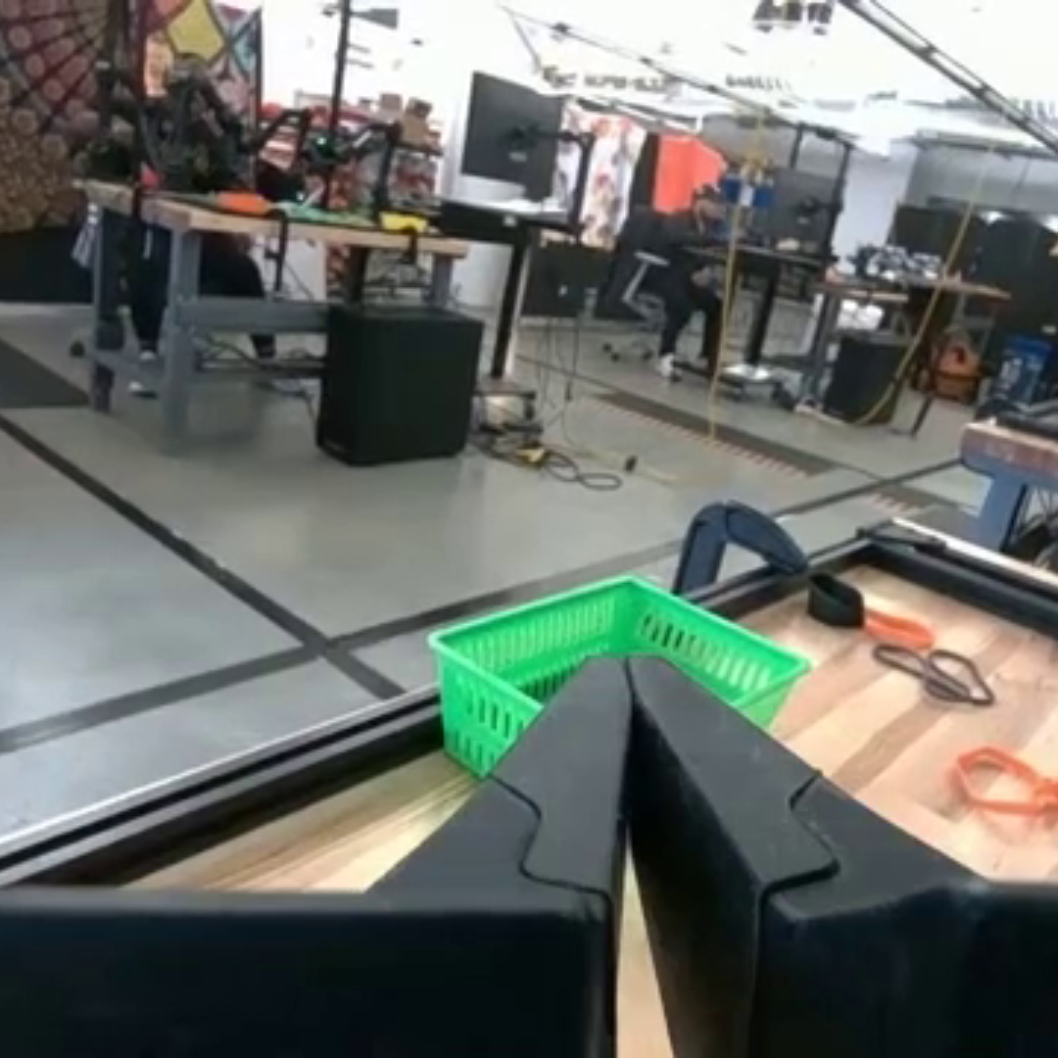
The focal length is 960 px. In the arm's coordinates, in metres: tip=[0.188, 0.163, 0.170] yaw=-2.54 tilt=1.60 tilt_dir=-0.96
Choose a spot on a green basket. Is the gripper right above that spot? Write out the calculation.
Green basket: at (559, 621)
Going straight down, the gripper lands: below the picture
Gap right in the picture ~ 0.016 m
Gap up in the picture ~ 0.335 m
Picture right, in the arm's axes = (cos(yaw), sin(yaw)) = (cos(-2.54), sin(-2.54)) = (-0.824, -0.566)
Picture up, in the arm's axes = (-sin(yaw), cos(yaw)) = (0.566, -0.824)
Move = gap right * picture right + gap up * picture up = 0.016 * (-0.824, -0.566) + 0.335 * (0.566, -0.824) = (0.176, -0.285) m
Goal = tip + move = (0.188, 0.163) + (0.176, -0.285) = (0.364, -0.122) m
Distance to move = sqrt(0.176**2 + (-0.285)**2) = 0.335 m
Lined up (within 0.02 m)? 0.335 >= 0.02, so no
